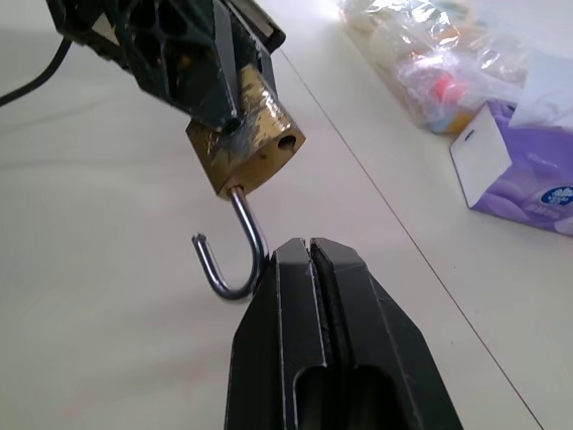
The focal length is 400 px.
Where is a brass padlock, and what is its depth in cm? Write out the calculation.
Location: (242, 158)
Edge pixels: (202, 163), (281, 106)
Span in the image = √((281 - 202)² + (163 - 106)²) = 97 px
Actual span ≈ 2.6 cm
Depth = focal length × actual span / span in the image = 400 × 2.6 / 97 = 10.7 cm
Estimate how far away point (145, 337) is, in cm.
20.3
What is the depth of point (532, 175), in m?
0.316
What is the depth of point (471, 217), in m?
0.341
